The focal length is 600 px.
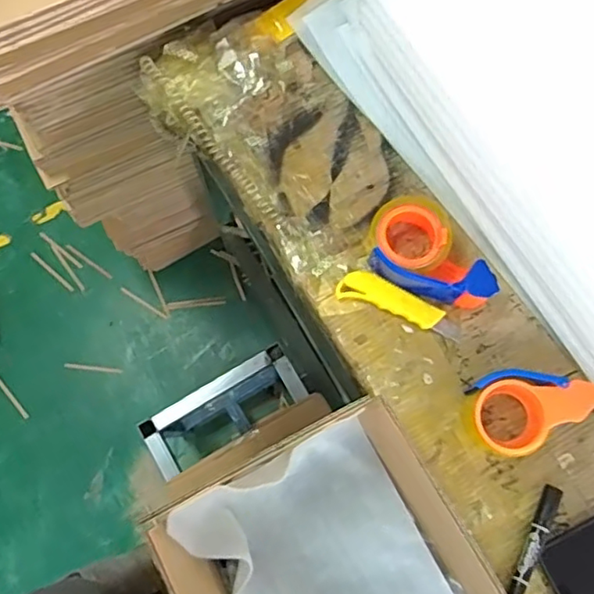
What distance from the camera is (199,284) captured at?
151.3 cm

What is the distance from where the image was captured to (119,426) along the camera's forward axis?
1.444m

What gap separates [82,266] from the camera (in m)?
1.521

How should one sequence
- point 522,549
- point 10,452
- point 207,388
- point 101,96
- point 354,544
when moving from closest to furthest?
point 522,549, point 354,544, point 101,96, point 207,388, point 10,452

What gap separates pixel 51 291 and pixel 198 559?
1023mm

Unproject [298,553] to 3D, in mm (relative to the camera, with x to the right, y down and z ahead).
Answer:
(1, 319, 739)

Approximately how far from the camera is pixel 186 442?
139.3 centimetres

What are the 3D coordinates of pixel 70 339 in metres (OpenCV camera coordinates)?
(-0.561, 0.106, 1.478)

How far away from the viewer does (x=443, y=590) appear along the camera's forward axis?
711 millimetres

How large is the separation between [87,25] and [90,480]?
3.470ft

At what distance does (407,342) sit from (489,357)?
101mm

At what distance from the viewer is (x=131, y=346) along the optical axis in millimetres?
1481

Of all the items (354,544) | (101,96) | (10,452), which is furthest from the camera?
(10,452)

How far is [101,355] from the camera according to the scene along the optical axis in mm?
1477

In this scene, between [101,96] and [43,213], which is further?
[43,213]

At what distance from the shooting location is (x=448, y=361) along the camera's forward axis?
27.87 inches

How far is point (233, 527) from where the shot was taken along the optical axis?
68.9 cm

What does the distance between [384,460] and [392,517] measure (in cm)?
7.6

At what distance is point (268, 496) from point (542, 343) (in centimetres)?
38.7

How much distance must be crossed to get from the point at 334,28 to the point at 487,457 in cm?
55.9

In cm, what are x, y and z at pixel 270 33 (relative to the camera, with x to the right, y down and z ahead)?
(-3.4, -33.3, 75.3)

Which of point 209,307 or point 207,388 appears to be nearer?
point 207,388

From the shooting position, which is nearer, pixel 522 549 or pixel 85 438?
pixel 522 549
